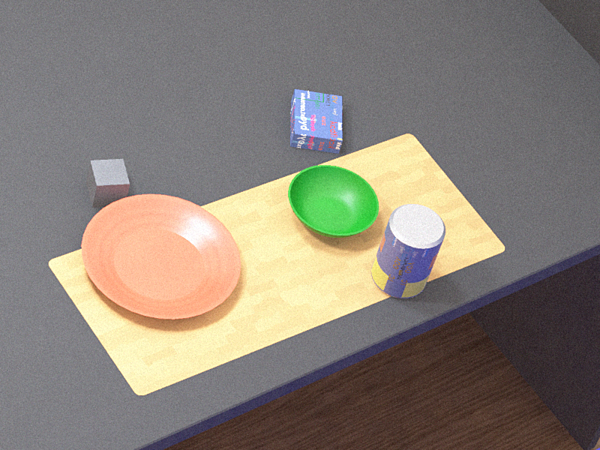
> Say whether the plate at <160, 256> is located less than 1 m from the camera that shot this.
no
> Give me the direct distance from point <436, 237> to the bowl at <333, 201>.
~0.20 m
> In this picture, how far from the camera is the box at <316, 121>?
Around 2.89 m.
